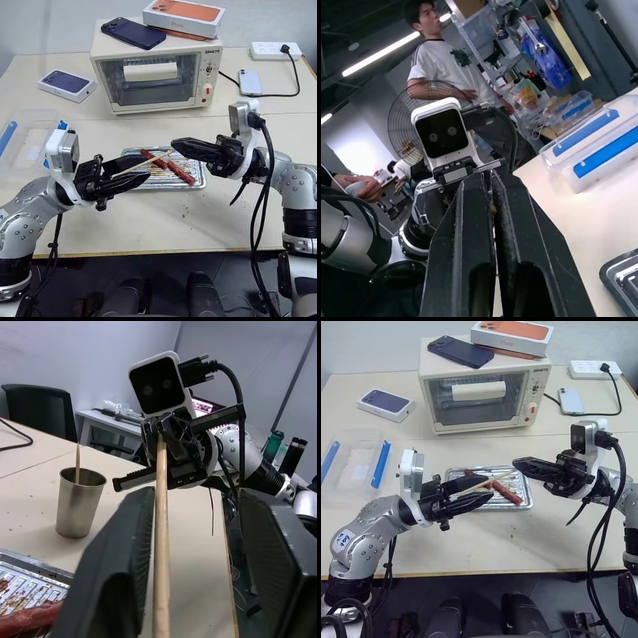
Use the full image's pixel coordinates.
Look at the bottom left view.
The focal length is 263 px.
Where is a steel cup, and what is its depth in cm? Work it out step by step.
Position in the image: (79, 503)
Endpoints: (78, 538), (84, 468)
Size in the image = sqrt((84 - 78)^2 + (538 - 468)^2) = 70 px
Actual size: about 9.9 cm
Depth = focal length * actual size / size in the image = 263 * 9.9 / 70 = 37.2 cm
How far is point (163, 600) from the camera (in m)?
0.075
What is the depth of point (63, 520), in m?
0.360
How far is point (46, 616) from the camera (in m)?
0.226
